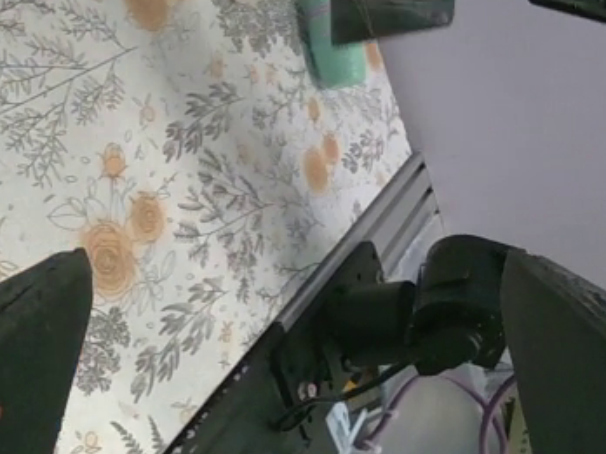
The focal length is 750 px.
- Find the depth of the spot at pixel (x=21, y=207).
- 0.355 m
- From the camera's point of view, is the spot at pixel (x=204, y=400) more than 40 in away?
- No
